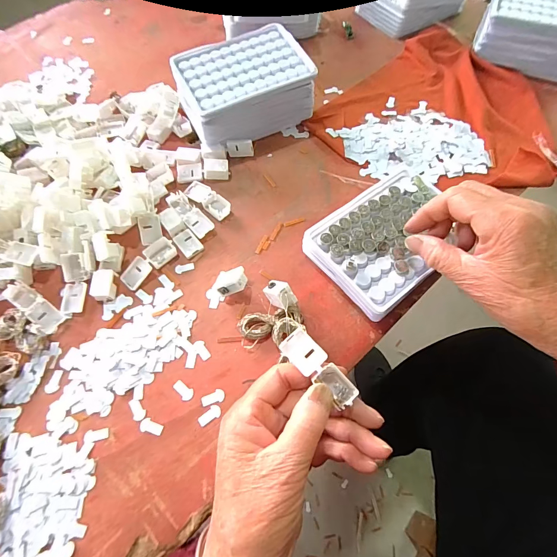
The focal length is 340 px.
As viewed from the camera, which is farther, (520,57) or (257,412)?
(520,57)

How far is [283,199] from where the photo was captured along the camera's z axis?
348 millimetres

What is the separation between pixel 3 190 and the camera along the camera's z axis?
0.301 metres

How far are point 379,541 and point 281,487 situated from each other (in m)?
0.654

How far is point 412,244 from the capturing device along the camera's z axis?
26.2 cm

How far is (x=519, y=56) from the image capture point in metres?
0.411

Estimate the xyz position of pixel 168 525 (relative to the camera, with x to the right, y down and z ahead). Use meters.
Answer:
(-0.073, 0.165, 0.225)

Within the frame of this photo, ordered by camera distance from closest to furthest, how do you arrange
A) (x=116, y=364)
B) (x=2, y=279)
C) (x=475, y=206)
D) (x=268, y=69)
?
(x=475, y=206), (x=116, y=364), (x=2, y=279), (x=268, y=69)

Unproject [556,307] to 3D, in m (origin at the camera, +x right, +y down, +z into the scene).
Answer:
(0.167, 0.018, 0.202)

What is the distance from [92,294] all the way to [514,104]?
1.658 ft

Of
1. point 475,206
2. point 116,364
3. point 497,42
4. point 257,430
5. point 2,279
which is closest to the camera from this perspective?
point 257,430

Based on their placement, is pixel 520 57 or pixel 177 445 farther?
pixel 520 57

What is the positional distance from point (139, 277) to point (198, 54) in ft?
0.811

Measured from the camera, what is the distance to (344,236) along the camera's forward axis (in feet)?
0.948

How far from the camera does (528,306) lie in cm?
20.9

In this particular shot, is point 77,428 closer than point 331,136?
Yes

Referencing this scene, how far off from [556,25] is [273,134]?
347 millimetres

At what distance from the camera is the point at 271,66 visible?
351 mm

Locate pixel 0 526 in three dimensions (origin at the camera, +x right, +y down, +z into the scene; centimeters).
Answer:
(-18.5, 16.6, 22.5)

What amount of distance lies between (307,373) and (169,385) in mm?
120

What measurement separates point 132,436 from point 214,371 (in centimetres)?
7.4

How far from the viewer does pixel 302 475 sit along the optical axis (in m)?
0.178

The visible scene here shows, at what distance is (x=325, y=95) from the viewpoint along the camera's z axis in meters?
0.418
